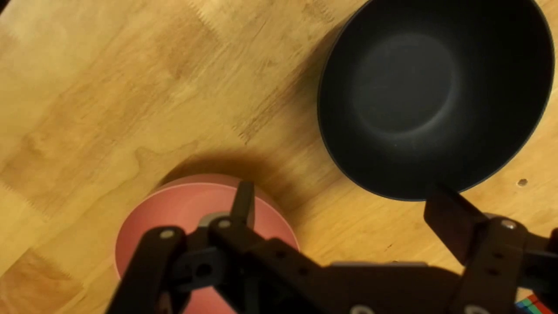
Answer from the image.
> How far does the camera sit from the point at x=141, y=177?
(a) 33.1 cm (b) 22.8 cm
(a) 33.1 cm
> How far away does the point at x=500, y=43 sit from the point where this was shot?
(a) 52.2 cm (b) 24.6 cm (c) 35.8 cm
(b) 24.6 cm
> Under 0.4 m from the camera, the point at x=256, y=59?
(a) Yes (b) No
(a) Yes
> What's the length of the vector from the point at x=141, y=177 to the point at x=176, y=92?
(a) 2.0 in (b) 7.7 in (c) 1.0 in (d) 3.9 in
(d) 3.9 in
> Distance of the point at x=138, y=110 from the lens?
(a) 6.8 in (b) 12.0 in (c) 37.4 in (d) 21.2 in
(b) 12.0 in
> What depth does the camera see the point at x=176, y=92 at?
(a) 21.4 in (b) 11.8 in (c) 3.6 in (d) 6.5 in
(b) 11.8 in
